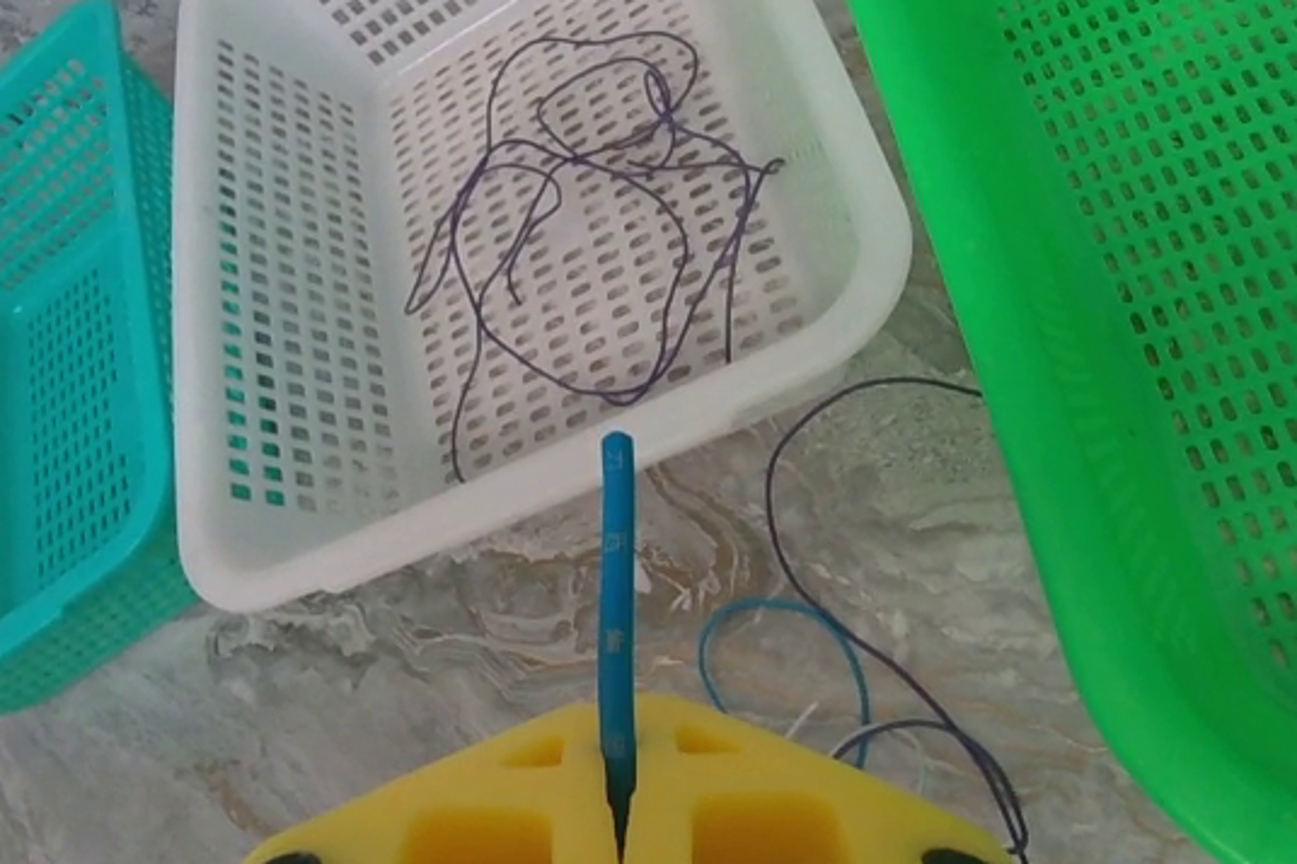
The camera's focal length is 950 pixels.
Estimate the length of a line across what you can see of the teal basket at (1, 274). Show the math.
Real span ≈ 35.3 cm
Opposite edges: (12, 61), (12, 710)
Span in the image = 710 - 61 = 649 px
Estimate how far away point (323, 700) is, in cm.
41.1
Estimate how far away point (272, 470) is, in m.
0.36
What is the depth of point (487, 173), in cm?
46.3
